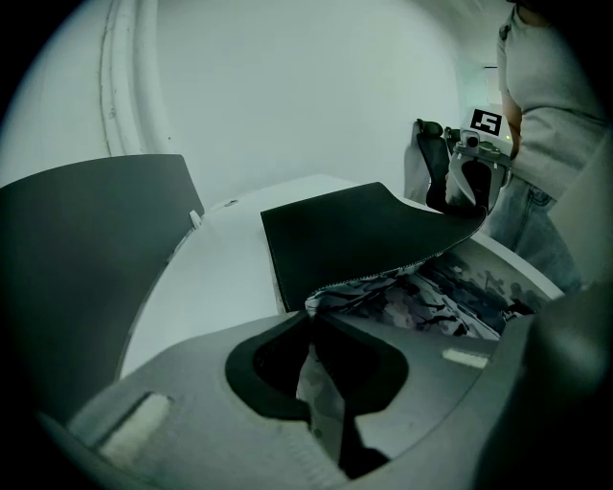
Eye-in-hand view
<question>From the camera, how far is pixel <422, 187>? I need it in metres. Return JSON.</question>
<answer>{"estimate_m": 1.278}</answer>
<question>camera to pixel <281, 110> longer than camera to pixel <245, 246>? Return JSON.</question>
<answer>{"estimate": true}</answer>
<question>Estimate the camera's range to pixel <227, 155>. I need it in metres. Return JSON.</question>
<answer>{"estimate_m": 0.616}</answer>
<question>Tell me how far into the scene pixel <227, 132> sits, measured from the camera. I need it in metres. Return JSON.</question>
<answer>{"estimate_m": 0.563}</answer>
